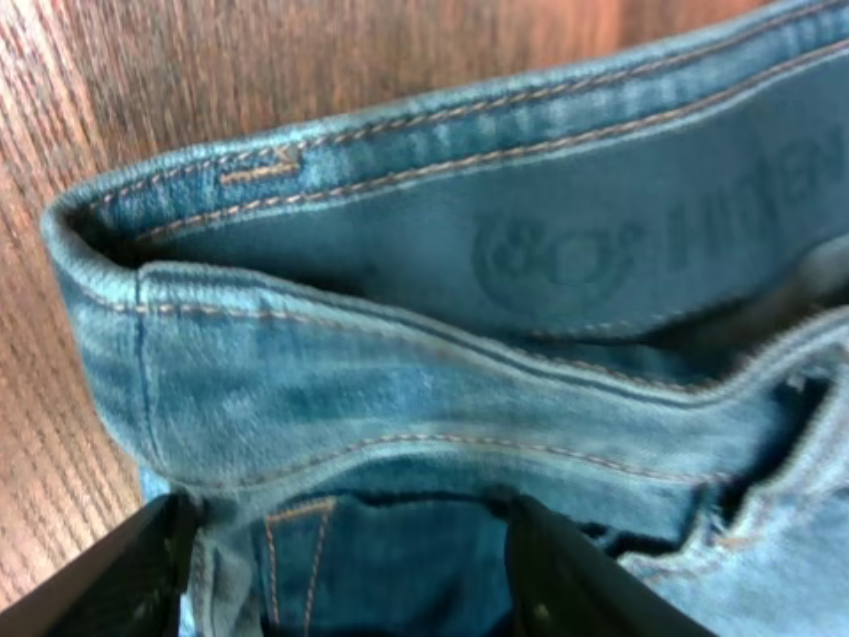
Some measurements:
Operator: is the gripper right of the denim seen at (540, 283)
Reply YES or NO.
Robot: NO
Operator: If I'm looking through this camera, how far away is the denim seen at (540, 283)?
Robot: It's 8.9 cm away.
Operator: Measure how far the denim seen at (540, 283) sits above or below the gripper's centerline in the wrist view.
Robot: Just 3.8 cm up.
